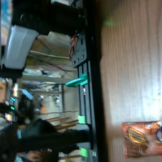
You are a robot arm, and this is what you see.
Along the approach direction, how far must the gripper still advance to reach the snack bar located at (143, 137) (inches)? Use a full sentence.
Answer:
Only counting the approach direction, the snack bar located at (143, 137) is forward of the fingertip plane by 3.0 inches.
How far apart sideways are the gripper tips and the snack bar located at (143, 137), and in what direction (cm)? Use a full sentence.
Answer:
The side-to-side move that centers the gripper on the snack bar located at (143, 137) is 7.8 centimeters right.
